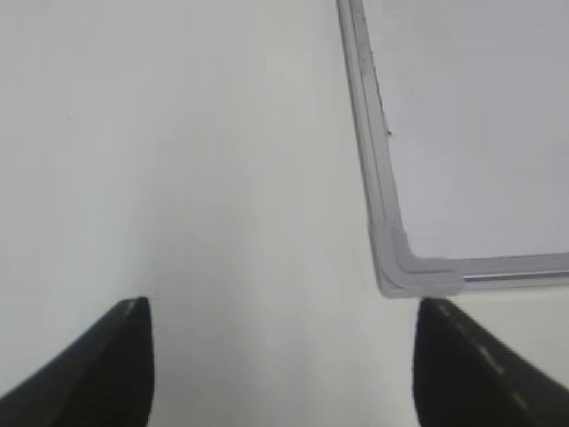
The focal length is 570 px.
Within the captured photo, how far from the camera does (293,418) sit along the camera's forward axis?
1.094 ft

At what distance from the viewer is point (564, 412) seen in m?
0.079

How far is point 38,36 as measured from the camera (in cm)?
47.6

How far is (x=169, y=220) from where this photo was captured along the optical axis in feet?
1.288

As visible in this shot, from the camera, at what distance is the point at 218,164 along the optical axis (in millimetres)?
411

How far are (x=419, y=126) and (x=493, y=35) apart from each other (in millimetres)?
107

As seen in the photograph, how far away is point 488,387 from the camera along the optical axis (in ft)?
0.283

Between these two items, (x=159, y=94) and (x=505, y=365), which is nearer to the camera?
(x=505, y=365)

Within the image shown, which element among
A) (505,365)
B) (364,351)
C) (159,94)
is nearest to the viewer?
(505,365)

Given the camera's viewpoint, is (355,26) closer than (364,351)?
No

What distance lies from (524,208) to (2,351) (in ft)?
1.136

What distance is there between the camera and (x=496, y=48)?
445mm

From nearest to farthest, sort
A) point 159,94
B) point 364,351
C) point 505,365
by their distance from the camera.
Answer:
point 505,365
point 364,351
point 159,94

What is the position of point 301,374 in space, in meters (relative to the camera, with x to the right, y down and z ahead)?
(0.010, 0.095, 0.344)

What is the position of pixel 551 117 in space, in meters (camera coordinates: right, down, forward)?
(0.189, -0.069, 0.414)

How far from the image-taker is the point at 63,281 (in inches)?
14.75

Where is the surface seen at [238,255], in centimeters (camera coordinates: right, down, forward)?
(-3.1, 2.8, 37.9)

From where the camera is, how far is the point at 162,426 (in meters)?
0.333

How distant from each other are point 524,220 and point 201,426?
0.240 m

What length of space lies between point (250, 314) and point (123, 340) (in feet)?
0.865

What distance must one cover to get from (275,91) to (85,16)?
18.9cm

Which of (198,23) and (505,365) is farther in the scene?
(198,23)

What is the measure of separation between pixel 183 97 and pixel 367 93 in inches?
5.60
